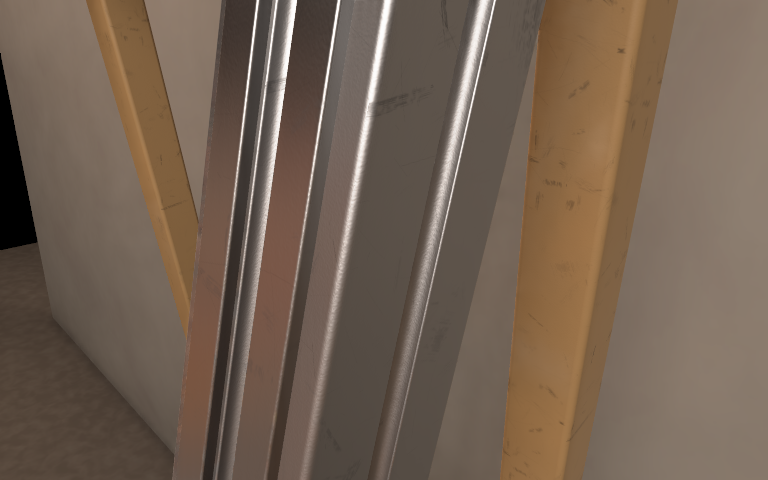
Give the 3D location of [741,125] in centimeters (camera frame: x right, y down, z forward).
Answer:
(33.8, -10.8, 50.8)

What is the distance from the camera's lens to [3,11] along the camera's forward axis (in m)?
1.977

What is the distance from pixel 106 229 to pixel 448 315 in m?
1.901

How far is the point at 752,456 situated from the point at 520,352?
0.485 metres

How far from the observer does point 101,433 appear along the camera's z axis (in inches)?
75.72

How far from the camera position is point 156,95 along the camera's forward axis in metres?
0.483

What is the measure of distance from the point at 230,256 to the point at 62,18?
1.879 metres

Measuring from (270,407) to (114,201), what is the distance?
1.771 meters

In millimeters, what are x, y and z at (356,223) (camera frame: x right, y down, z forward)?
(-5, -3, 90)

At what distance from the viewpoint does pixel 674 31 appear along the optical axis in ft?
1.731

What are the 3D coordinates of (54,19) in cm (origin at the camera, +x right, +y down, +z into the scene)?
(-101.1, -67.7, 164.8)

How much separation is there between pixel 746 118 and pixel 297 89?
55.2 cm

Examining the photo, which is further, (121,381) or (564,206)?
(121,381)

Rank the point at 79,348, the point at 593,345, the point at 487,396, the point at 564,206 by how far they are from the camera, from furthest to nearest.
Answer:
the point at 79,348, the point at 487,396, the point at 593,345, the point at 564,206

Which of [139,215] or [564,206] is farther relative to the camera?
[139,215]

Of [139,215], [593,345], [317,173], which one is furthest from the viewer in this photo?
[139,215]

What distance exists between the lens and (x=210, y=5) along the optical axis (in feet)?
3.478

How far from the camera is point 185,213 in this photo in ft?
1.773

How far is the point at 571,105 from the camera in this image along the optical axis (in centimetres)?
19.4

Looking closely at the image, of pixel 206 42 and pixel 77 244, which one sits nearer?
pixel 206 42

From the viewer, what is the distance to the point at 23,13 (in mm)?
1830

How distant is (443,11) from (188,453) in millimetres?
110

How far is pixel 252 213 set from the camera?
0.109 m
